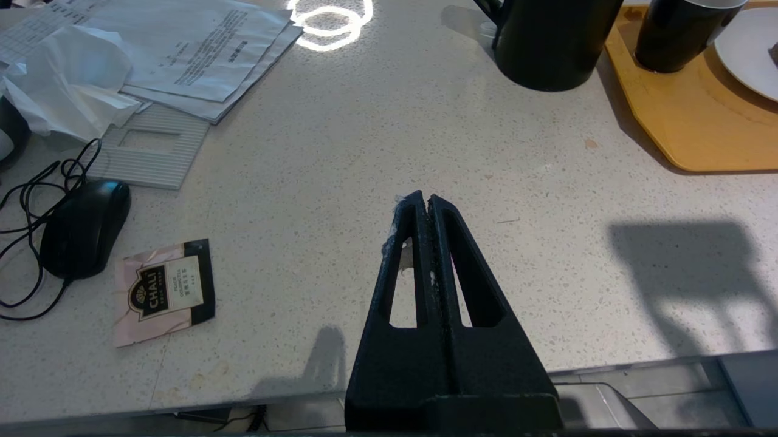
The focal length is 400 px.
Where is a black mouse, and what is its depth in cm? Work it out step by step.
Position in the image: (85, 223)
Edges: (61, 278), (103, 180)
Size in pixels = √((103 − 61)² + (278 − 180)²) = 107 px
True size ≈ 10.7 cm
Depth = focal length × true size ÷ size in pixels = 400 × 10.7 ÷ 107 = 40.0 cm
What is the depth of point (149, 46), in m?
0.553
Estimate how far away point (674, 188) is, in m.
0.430
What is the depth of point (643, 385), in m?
1.118
